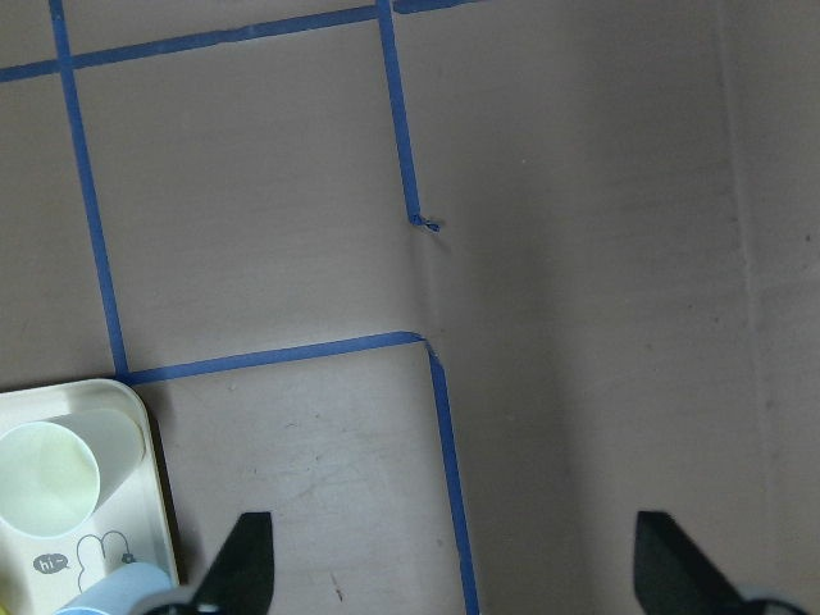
Tell me whether the jaws would still fall short of the green cup at column 46, row 473 once pushed 12 cm along their axis. Return a boolean.
True
How far to the left or right of where the gripper is pointing is the green cup at column 46, row 473, in centimeters? Use signs: + is right.
-29.0
